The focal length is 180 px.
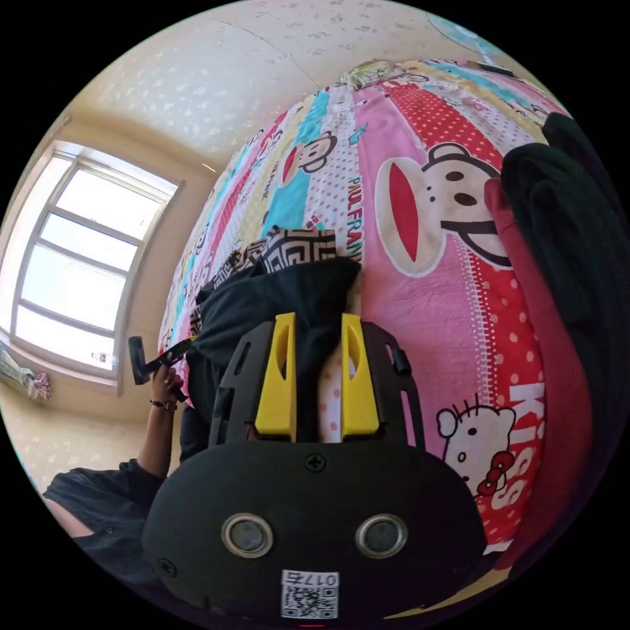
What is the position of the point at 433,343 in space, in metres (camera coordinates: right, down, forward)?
(0.090, 0.017, 0.124)

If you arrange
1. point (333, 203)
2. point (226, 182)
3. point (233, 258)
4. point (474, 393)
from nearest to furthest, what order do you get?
point (474, 393) → point (333, 203) → point (233, 258) → point (226, 182)

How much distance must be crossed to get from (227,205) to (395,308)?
28.65 inches

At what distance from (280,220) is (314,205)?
0.08 m

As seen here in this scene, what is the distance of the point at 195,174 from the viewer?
1157mm

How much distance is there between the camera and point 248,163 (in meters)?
0.68

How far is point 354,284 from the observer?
0.19m

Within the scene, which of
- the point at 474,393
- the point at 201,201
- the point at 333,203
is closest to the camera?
the point at 474,393

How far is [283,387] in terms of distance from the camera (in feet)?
0.24

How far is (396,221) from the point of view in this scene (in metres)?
0.17

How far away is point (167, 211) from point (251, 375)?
182.5cm

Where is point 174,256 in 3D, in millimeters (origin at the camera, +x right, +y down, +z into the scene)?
(-1133, -521, 1163)

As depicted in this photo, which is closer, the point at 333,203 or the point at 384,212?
the point at 384,212

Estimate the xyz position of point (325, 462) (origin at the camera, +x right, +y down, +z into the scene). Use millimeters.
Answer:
(3, 41, 44)

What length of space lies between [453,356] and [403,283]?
7.6 centimetres

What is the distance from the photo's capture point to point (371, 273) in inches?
7.03

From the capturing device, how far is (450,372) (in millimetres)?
110

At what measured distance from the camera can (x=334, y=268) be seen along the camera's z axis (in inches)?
6.96

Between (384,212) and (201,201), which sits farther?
(201,201)

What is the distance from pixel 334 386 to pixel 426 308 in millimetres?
106

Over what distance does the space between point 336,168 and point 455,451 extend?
0.41 m

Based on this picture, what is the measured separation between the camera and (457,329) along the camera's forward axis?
115mm
